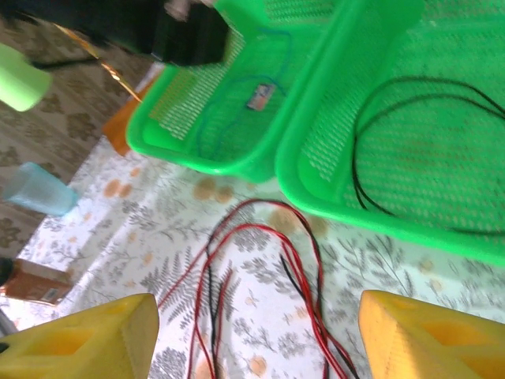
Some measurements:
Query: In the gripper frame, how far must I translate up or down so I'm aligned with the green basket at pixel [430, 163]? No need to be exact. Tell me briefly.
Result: Move 45 mm down.
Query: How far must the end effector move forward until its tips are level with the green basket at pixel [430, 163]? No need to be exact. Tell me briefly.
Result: 245 mm.
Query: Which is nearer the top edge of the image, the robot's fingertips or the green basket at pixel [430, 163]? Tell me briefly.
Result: The green basket at pixel [430, 163] is closer to the top edge than the robot's fingertips.
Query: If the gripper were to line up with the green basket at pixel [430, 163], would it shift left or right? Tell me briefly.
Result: Right, judging by the image.
